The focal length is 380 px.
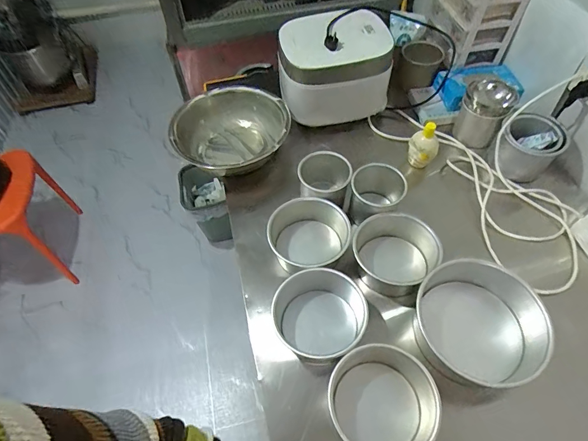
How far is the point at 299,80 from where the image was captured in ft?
2.952

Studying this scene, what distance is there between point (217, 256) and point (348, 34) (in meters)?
1.177

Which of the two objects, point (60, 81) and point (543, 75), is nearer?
point (543, 75)

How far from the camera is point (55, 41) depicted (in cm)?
198.0

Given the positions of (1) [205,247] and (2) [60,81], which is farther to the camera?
(2) [60,81]

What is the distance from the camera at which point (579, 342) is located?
0.682m

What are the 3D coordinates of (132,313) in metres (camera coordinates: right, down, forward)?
(-0.623, 0.357, 1.473)

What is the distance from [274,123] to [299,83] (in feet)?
0.405

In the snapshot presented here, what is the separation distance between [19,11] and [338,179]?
211.6 centimetres

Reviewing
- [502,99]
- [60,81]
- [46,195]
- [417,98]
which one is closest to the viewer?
[502,99]

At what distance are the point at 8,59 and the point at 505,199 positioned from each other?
2.574 m

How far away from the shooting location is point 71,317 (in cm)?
148.2

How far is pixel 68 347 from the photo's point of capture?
144.0cm

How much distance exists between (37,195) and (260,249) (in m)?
1.385

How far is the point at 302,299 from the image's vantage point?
0.733m

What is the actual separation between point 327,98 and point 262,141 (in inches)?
7.92

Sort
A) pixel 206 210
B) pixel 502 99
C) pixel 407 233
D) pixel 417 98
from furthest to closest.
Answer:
pixel 206 210
pixel 417 98
pixel 502 99
pixel 407 233

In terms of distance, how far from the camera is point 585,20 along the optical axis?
75.9cm

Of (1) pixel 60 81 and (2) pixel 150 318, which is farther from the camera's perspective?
(1) pixel 60 81

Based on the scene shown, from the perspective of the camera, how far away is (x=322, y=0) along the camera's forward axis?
134.5 centimetres

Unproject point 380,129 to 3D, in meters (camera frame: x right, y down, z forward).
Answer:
(0.224, -0.237, 0.997)

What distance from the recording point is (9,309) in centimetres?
147.1

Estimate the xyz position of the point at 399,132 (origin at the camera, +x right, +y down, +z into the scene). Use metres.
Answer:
(0.276, -0.233, 1.008)
